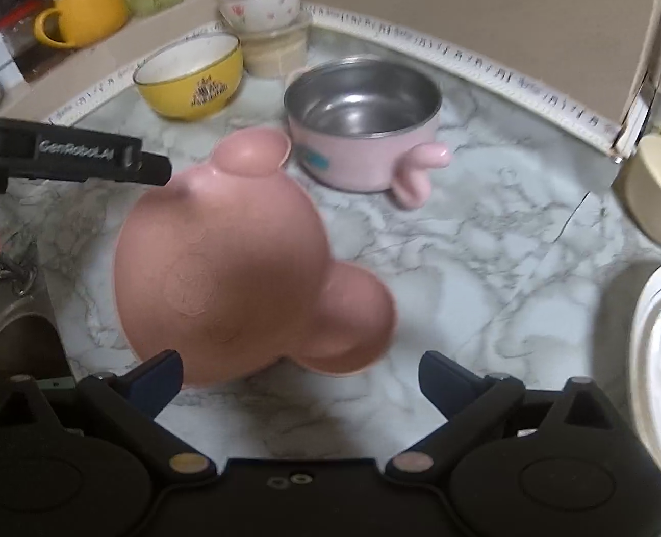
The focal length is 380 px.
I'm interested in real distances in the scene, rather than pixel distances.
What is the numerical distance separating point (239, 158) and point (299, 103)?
71 mm

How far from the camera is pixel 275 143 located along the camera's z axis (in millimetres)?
307

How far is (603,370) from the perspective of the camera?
0.669 ft

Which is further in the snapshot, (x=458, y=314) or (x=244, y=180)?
(x=244, y=180)

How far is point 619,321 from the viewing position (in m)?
0.221

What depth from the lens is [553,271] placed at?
0.823 ft

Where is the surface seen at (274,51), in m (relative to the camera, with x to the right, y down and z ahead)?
(-0.065, -0.264, 0.405)

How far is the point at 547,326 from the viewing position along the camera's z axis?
0.228 m

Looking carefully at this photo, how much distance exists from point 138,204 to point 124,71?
0.241 m

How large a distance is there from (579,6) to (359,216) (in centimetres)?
25.6

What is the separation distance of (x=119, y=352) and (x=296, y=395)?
138mm

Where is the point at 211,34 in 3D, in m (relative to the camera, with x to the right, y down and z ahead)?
(-0.142, -0.291, 0.391)

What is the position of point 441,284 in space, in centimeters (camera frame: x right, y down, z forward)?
(7.7, 1.1, 25.5)

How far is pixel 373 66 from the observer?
0.303 meters

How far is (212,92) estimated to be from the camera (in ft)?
1.162

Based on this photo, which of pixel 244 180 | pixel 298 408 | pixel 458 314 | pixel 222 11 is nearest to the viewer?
pixel 298 408

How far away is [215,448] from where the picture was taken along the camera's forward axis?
0.206m

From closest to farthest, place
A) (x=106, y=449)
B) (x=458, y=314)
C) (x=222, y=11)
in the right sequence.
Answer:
(x=106, y=449) → (x=458, y=314) → (x=222, y=11)

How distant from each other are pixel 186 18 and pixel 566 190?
485 millimetres

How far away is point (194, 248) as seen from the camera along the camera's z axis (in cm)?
28.6

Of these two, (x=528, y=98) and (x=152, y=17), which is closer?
(x=528, y=98)

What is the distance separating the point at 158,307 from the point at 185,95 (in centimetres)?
22.8

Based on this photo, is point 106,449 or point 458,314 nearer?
point 106,449
